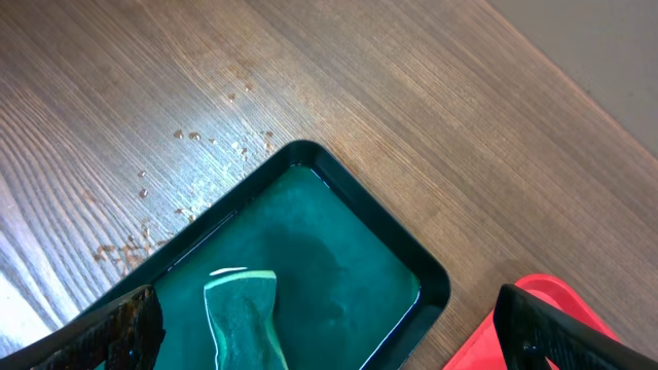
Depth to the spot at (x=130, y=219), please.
Maybe 28.2 centimetres.
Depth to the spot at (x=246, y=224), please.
Maybe 29.6 centimetres.
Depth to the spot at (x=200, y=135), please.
Maybe 31.8 centimetres.
